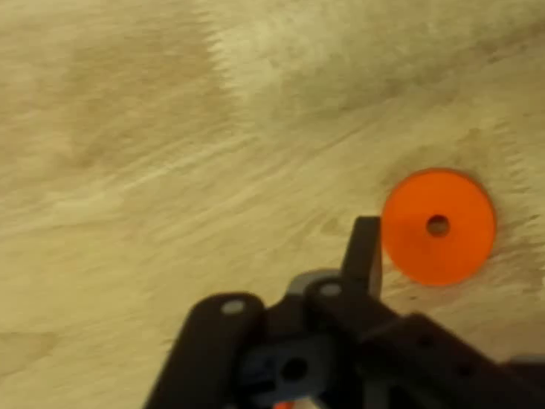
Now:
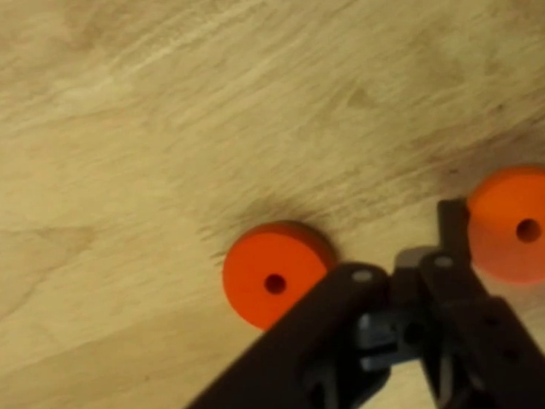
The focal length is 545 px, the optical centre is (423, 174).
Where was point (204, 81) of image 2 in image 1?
[191, 201]
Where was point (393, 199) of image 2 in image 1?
hidden
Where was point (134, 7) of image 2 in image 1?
[137, 132]
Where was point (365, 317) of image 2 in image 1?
on the gripper
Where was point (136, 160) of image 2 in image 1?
[114, 270]
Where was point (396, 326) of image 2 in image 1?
on the gripper
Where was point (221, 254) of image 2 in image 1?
hidden
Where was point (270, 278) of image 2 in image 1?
hidden
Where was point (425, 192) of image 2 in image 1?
hidden
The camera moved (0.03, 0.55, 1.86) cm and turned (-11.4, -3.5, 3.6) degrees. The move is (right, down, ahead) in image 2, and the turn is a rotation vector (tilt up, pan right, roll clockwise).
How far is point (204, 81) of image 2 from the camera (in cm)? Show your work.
Same point in image 1: (191, 201)
Lens distortion: small
With the camera's turn undone = (191, 201) rotated by (11.4, 3.5, -3.6) degrees = (227, 106)
Parallax in y = 106 − 81 = 25 px
Pixels from centre = 106 − 174 = -68 px
Depth = (focal length × move down − pixels from centre × move ahead) ÷ parallax = (545 × 0.55 − (-68) × 1.86) ÷ 25 = (299.75 − (-126.48)) ÷ 25 = 426.23 ÷ 25 = 17.0 cm
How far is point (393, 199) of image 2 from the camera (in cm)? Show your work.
Same point in image 1: hidden, so can't triangulate
Depth by eye ≈ 17.4 cm
